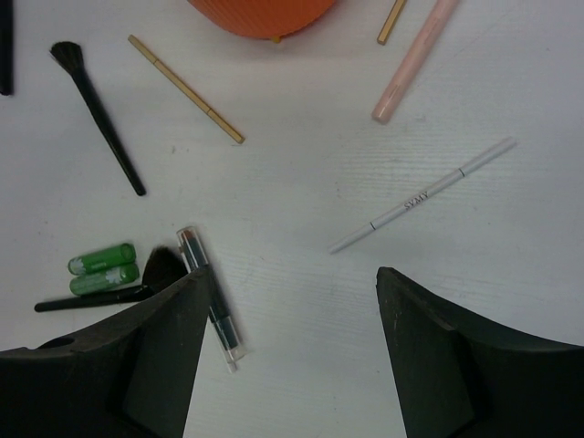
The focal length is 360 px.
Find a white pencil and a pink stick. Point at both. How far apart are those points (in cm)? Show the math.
White pencil: at (422, 196), depth ≈ 26.1 cm
Pink stick: at (415, 59), depth ≈ 25.7 cm
Offset across the image ≈ 9.9 cm
Depth offset = 26.1 − 25.7 = 0.4 cm
Distance = √(offset across the image² + depth offset²) = √(9.9² + 0.4²) = 9.9 cm
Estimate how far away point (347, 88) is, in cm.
27.8
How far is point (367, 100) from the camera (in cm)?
27.4
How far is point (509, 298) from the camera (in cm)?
25.0
